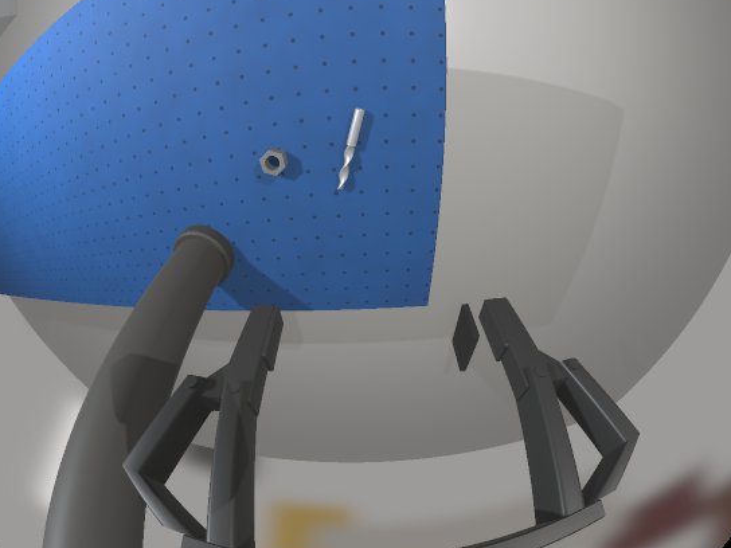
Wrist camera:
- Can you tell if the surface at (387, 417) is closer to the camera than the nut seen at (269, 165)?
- no
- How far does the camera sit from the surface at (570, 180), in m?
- ~1.085 metres
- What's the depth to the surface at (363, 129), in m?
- ~0.269 metres
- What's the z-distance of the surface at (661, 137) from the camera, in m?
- ~0.865 metres
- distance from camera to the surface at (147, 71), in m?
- ~0.200 metres
